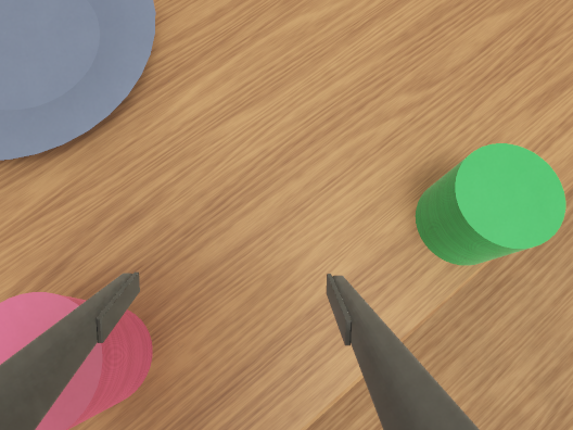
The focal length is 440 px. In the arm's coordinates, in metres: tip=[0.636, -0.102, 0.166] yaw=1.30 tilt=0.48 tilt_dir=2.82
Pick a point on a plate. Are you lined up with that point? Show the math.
Plate: at (23, 45)
Where the gripper would land: (238, 299)
Error right in the picture ≈ -0.132 m
Error up in the picture ≈ 0.146 m
Picture right, in the arm's axes = (cos(yaw), sin(yaw)) = (cos(1.30), sin(1.30)) = (0.267, 0.964)
Picture up, in the arm's axes = (-sin(yaw), cos(yaw)) = (-0.964, 0.267)
Move = error right * picture right + error up * picture up = -0.132 * (0.267, 0.964) + 0.146 * (-0.964, 0.267) = (-0.176, -0.088) m
Target = tip + move = (0.636, -0.102) + (-0.176, -0.088) = (0.460, -0.190) m
Distance to move = sqrt((-0.176)^2 + (-0.088)^2) = 0.197 m
Lined up (within 0.02 m)? 0.197 >= 0.02, so no
